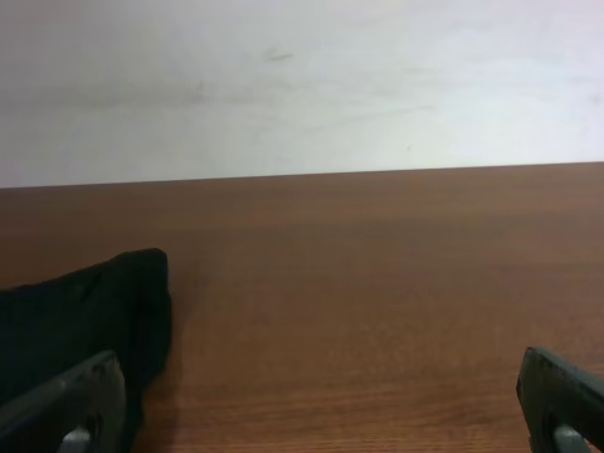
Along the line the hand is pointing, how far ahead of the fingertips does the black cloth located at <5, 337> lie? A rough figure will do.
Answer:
0.17 metres
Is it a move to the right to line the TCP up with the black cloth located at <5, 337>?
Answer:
no
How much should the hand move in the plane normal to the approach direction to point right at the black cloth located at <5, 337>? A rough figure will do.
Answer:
left by 0.24 metres and down by 0.14 metres
